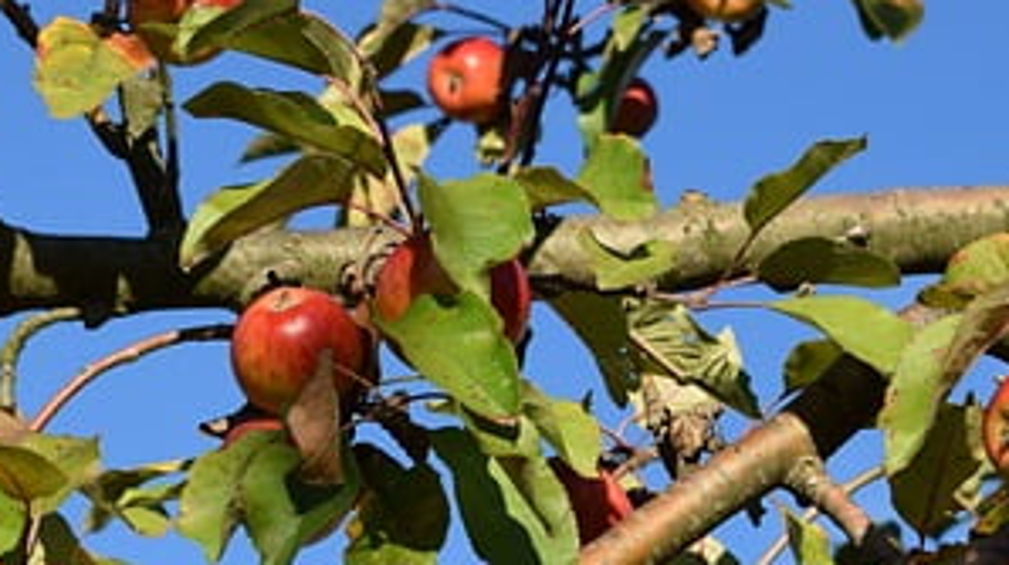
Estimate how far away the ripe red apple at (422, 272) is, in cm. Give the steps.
Opposite edges: (375, 270), (533, 302)
True size ≈ 12.4 cm
Size in the image = sqrt((533 - 375)^2 + (302 - 270)^2) = 161 px
Focal length ≈ 2780 px
Distance from the camera = focal length * true size / size in the image = 2780 * 12.4 / 161 = 214.1 cm
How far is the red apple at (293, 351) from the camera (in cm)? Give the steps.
Opposite edges: (229, 351), (373, 351)
True size ≈ 11.2 cm
Size in the image = 373 - 229 = 144 px
Distance from the camera = focal length * true size / size in the image = 2780 * 11.2 / 144 = 216.2 cm
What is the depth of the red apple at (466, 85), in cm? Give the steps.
Opposite edges: (467, 36), (467, 123)
True size ≈ 14.0 cm
Size in the image = 123 - 36 = 87 px
Distance from the camera = focal length * true size / size in the image = 2780 * 14.0 / 87 = 447.4 cm
